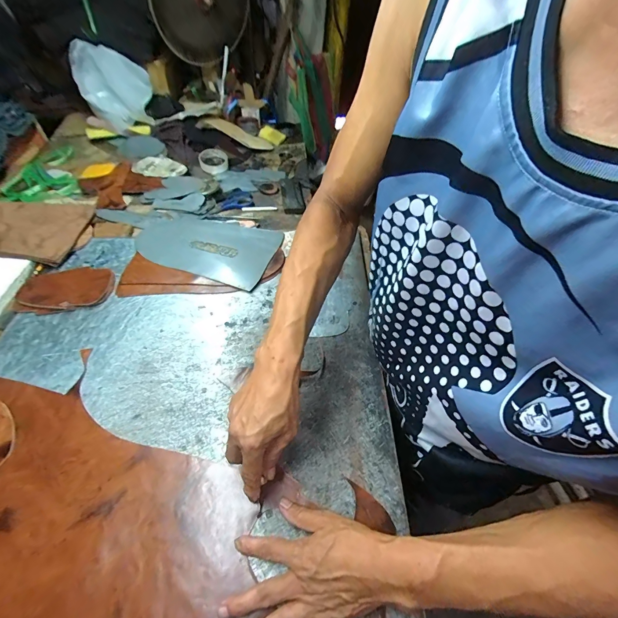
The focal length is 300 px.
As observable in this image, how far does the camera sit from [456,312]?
0.258 meters

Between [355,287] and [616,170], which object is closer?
[616,170]

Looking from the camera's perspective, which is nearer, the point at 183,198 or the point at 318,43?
the point at 183,198

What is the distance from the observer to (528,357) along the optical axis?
0.210 m

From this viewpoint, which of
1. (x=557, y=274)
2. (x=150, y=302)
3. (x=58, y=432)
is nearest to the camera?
(x=557, y=274)

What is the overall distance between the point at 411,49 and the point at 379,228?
139 mm

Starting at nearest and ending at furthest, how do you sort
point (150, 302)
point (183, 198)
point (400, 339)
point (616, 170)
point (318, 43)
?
point (616, 170) → point (400, 339) → point (150, 302) → point (183, 198) → point (318, 43)

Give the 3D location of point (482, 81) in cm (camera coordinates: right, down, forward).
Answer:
(10.2, -13.4, 17.9)

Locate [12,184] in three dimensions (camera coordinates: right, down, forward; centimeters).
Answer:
(-78.5, -33.0, 80.6)

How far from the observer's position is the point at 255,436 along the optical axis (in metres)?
0.317

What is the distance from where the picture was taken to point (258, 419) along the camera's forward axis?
0.321 m

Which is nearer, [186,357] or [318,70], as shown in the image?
[186,357]

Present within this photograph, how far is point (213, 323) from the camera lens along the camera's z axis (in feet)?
1.726

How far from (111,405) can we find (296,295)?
31.4 centimetres

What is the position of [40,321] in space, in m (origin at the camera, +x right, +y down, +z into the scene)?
(-0.465, 0.022, 0.526)

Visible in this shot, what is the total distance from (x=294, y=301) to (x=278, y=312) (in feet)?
0.076

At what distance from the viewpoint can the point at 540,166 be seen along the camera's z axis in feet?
0.512

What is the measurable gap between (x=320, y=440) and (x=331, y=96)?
124.6cm

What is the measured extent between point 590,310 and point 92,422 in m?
0.543

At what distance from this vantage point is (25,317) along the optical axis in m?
0.527

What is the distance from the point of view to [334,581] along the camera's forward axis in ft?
0.927

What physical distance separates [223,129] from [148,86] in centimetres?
26.6

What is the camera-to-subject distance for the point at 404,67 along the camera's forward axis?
245mm
